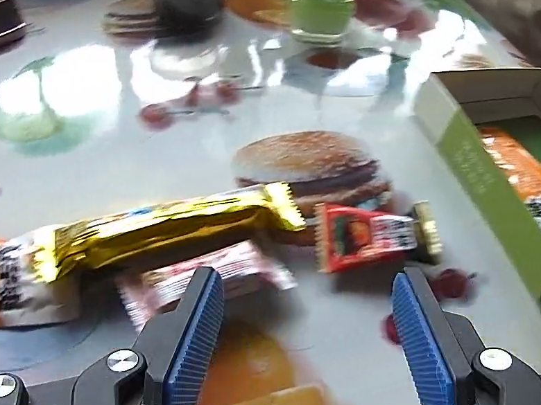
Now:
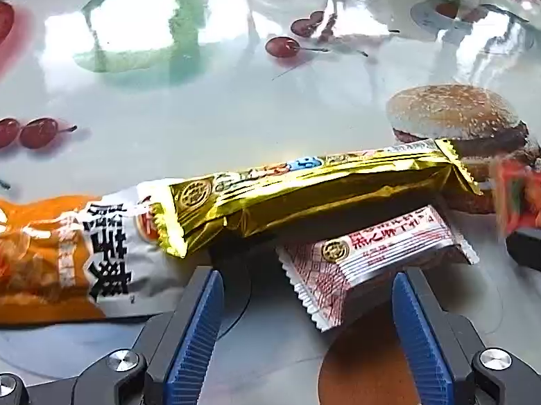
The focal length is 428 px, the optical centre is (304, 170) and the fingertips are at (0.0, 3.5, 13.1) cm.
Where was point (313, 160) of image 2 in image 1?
[148, 208]
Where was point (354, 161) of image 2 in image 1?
[178, 208]
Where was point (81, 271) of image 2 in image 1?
out of view
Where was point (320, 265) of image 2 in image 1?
[147, 289]
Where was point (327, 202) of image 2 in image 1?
[157, 241]
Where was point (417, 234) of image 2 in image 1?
[224, 264]
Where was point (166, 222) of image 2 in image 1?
[42, 258]
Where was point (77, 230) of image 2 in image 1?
out of view
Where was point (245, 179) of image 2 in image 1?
[96, 224]
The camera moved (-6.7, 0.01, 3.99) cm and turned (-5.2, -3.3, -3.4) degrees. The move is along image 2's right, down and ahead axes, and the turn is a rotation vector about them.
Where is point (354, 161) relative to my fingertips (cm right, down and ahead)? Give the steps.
Same point in image 1: (178, 208)
Lens distortion: small
With the camera's turn undone = (178, 208) rotated by (5.2, 3.3, 3.4) degrees = (204, 162)
Parallax in x = 204 - 354 = -150 px
Pixels from centre = 204 - 304 = -100 px
Depth = (focal length * move right - pixels from centre * move ahead) / parallax = (428 * (-6.7) - (-100) * 3.99) / (-150) = (-2867.6 - (-399)) / (-150) = -2468.6 / (-150) = 16.5 cm
Right of the camera = (x - centre x) * depth / focal length = (354 - 304) * 16.5 / 428 = 1.9 cm
Down from the camera = (y - centre y) * depth / focal length = (161 - 170) * 16.5 / 428 = -0.3 cm
From the fingertips = (right, down, depth) - fingertips = (1.9, -0.3, 16.5) - (0.0, 3.5, 13.1) = (1.9, -3.8, 3.4) cm
Between the fingers? no
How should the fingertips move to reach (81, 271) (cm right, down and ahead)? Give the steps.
Same point in image 1: out of view, so can't triangulate
Depth by eye ≈ 13.1 cm
Right of the camera ≈ -7.7 cm
Down from the camera ≈ 3.5 cm
From the fingertips = (right, down, depth) - fingertips = (-7.7, 3.5, 13.1) - (0.0, 3.5, 13.1) = (-7.7, 0.0, 0.0) cm
Between the fingers? no
